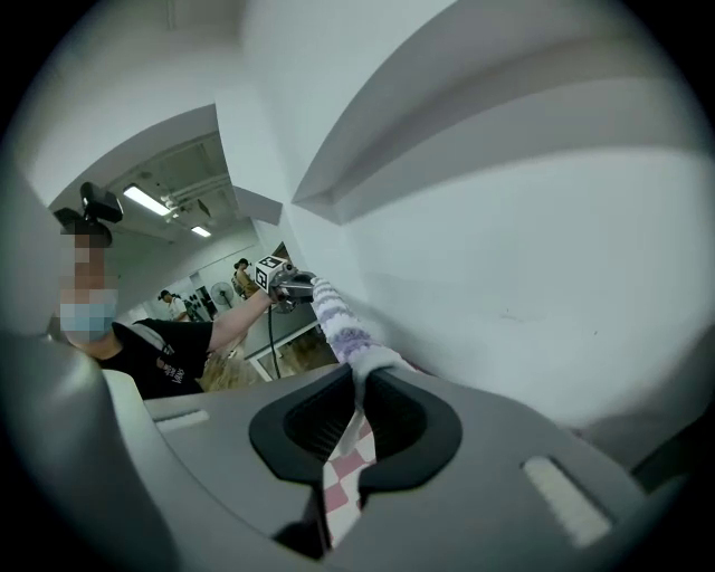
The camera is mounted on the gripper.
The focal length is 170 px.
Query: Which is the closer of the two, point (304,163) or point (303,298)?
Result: point (304,163)
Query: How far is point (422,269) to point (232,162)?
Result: 76.1 centimetres
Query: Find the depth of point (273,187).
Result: 54.6 centimetres
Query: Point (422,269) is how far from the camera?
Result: 43.1 centimetres
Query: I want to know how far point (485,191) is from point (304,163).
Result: 39.2 centimetres
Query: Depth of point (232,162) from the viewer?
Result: 46.0 centimetres
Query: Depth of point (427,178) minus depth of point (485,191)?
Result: 7.4 centimetres
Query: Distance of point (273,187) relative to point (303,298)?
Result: 45.0 centimetres
